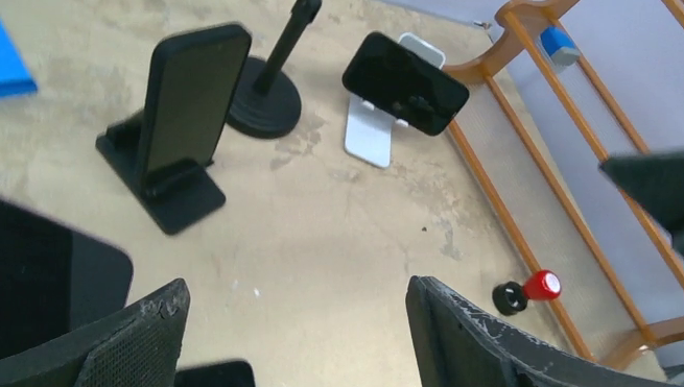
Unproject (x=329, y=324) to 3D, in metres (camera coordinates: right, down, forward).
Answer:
(-0.013, 0.128, 0.433)

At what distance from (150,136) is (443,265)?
0.375 m

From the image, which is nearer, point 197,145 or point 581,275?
point 197,145

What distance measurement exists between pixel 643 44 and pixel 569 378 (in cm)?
87.7

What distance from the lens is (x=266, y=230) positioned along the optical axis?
44.9 cm

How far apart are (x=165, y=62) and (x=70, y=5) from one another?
0.926 ft

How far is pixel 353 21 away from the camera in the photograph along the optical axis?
71.0cm

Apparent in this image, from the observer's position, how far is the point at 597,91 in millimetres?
663

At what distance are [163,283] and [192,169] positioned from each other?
0.337 feet

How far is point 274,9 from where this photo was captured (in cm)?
62.4

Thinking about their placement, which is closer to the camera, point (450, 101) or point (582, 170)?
point (450, 101)

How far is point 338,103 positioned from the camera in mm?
598

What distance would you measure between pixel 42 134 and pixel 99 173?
5.7 centimetres

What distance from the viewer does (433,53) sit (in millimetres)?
538

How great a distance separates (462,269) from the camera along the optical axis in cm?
56.5

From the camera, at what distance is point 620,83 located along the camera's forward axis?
79.1cm

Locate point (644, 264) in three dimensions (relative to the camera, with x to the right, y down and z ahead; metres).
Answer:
(0.491, 0.115, 0.730)

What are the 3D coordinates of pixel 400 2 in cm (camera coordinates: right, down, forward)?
(10.7, -35.2, 84.2)

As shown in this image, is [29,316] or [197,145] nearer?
[29,316]

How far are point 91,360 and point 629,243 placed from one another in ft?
2.792

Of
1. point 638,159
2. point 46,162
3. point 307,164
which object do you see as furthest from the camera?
point 307,164

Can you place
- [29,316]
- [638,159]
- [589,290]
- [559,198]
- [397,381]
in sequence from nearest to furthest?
[29,316]
[638,159]
[397,381]
[589,290]
[559,198]

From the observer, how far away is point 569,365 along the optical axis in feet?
0.263
